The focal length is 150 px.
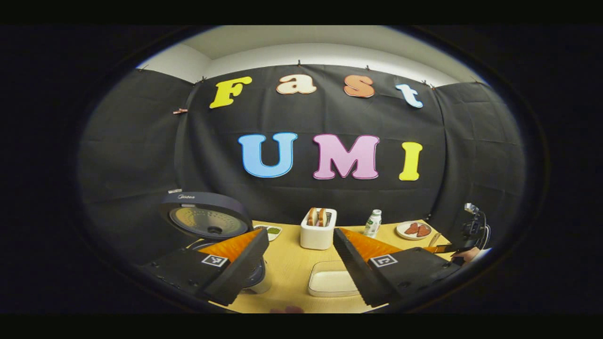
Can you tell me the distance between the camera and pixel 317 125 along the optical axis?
0.757 m

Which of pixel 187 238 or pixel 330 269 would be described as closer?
pixel 330 269

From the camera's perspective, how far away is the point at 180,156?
80.2cm

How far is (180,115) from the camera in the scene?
2.452 ft

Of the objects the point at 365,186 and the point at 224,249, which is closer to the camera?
the point at 224,249

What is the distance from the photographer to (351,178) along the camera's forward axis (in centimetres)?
79.0

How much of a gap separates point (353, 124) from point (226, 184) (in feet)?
2.761

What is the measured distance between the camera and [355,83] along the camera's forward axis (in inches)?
27.40

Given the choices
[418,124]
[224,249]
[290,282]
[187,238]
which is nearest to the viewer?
[224,249]

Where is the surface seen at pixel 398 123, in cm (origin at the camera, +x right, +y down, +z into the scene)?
(56.3, -31.8, 70.8)

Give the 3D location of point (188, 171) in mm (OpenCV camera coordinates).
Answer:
(-810, -2, 843)

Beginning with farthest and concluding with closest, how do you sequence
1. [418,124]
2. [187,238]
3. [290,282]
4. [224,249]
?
[187,238] > [418,124] > [290,282] > [224,249]

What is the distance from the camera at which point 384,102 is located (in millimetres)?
700

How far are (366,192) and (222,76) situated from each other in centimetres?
128.1

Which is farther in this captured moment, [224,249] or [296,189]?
[296,189]

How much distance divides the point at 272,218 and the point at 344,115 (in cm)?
79.8

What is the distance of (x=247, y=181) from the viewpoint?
2.727ft

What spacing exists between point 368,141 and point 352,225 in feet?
1.853

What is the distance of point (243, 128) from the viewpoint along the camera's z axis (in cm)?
78.2

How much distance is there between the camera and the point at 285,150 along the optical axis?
0.791 m

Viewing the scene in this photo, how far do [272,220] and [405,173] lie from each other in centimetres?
86.8

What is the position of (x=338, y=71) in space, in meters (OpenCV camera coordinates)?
(0.220, -0.680, 0.690)

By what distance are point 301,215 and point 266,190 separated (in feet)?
0.863
